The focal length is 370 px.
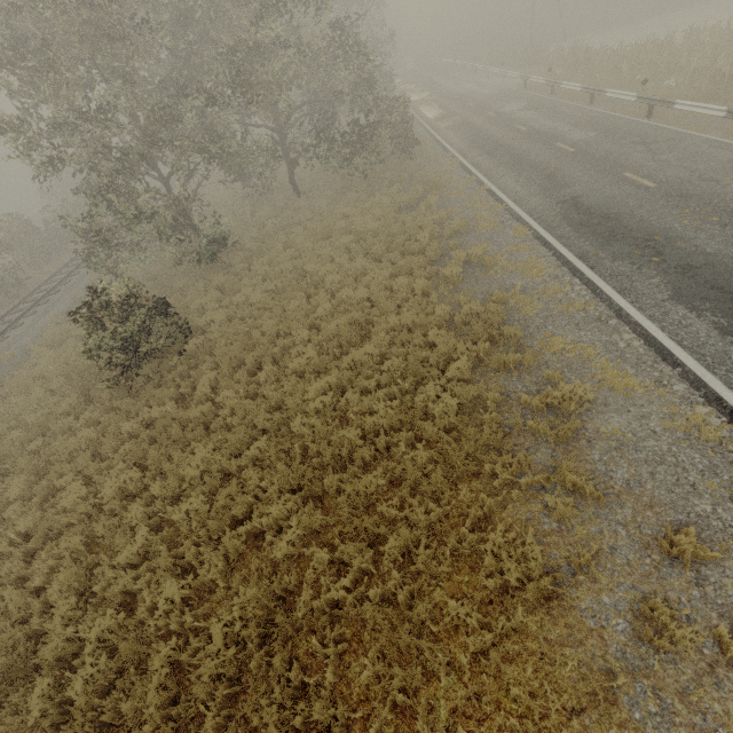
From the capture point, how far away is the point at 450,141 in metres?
21.5

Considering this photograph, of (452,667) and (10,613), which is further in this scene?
(10,613)

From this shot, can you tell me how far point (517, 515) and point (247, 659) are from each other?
4.49 meters

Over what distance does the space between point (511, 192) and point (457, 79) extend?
33594mm

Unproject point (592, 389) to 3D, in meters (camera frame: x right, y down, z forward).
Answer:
(4.22, 0.44, 6.84)

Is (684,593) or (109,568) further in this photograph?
(109,568)

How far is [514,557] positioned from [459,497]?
1.16 meters

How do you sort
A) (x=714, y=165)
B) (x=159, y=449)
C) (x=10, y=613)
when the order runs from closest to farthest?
(x=10, y=613) → (x=159, y=449) → (x=714, y=165)

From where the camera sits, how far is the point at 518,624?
4715mm

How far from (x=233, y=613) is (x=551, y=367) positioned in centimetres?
715

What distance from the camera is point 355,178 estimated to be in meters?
21.2

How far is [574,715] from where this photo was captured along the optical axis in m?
4.09

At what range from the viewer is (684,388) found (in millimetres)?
6402

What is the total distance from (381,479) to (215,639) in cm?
334

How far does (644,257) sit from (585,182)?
17.4ft

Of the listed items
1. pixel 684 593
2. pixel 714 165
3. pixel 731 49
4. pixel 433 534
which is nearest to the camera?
pixel 684 593

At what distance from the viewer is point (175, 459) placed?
7.96 metres

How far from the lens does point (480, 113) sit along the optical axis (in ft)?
79.1

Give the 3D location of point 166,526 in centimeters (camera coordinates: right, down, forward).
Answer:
(-393, 314, 721)

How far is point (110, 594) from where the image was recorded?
6.25 meters

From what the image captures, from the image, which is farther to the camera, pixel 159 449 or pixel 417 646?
pixel 159 449

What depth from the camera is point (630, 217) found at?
10.4 m

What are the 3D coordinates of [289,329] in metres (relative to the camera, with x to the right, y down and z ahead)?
(-2.30, -1.11, 10.89)
